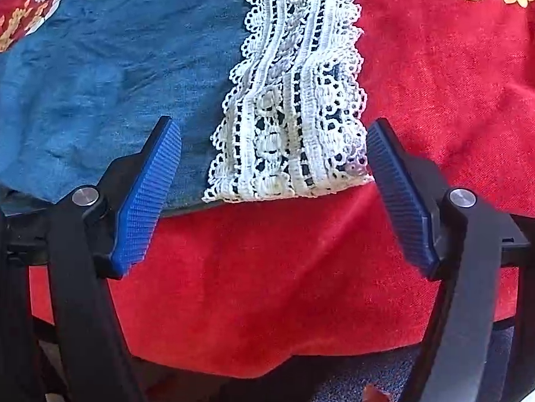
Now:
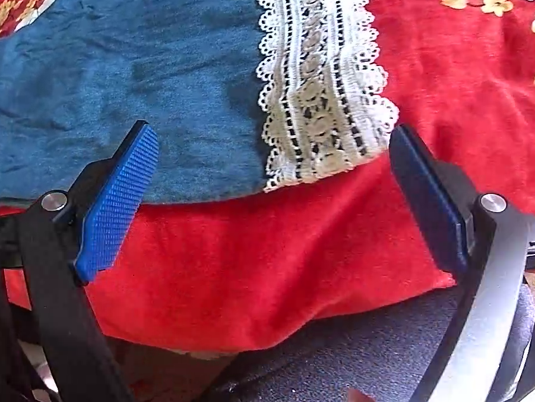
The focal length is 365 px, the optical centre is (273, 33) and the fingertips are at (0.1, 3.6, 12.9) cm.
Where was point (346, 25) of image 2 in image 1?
[325, 26]
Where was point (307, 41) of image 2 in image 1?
[284, 44]
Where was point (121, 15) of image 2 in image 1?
[112, 17]
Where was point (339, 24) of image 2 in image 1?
[318, 25]
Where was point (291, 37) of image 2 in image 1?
[272, 39]
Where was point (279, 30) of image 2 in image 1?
[263, 31]
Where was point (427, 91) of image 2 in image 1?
[437, 107]
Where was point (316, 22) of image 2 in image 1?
[297, 21]
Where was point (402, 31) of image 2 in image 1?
[405, 31]
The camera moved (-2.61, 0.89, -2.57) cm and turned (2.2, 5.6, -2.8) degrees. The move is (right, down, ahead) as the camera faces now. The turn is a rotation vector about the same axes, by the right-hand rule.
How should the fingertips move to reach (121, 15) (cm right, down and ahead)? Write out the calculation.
In image 1: (112, 17)
Lens distortion: large, but it mostly cancels out here
With the camera's turn undone = (112, 17) rotated by (-2.2, -5.6, 2.8) degrees = (68, 21)
Disparity in x = 68 - 121 = -53 px
Pixels from centre = 68 - 273 = -205 px
Depth = (focal length * move right - pixels from centre * move ahead) / disparity = (365 * (-2.61) - (-205) * (-2.57)) / (-53) = (-952.65 - 526.85) / (-53) = -1479.5 / (-53) = 27.9 cm
Right of the camera: about -12.4 cm
Down from the camera: about -1.5 cm
From the fingertips = (right, down, depth) - fingertips = (-12.4, -1.5, 27.9) - (0.1, 3.6, 12.9) = (-12.5, -5.1, 15.0) cm
Would closing now pinch that exact spot? no
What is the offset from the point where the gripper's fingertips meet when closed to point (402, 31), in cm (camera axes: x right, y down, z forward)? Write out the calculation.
In image 1: (405, 31)
Lens distortion: small
With the camera's turn undone = (405, 31) rotated by (-2.2, -5.6, 2.8) degrees = (366, 50)
Disparity in x = 366 - 402 = -36 px
Pixels from centre = 366 - 273 = 93 px
Depth = (focal length * move right - pixels from centre * move ahead) / disparity = (365 * (-2.61) - 93 * (-2.57)) / (-36) = (-952.65 - (-239.01)) / (-36) = -713.64 / (-36) = 19.8 cm
Right of the camera: about 7.3 cm
Down from the camera: about -0.1 cm
From the fingertips = (right, down, depth) - fingertips = (7.3, -0.1, 19.8) - (0.1, 3.6, 12.9) = (7.2, -3.7, 6.9) cm
Would closing now pinch that exact spot? no
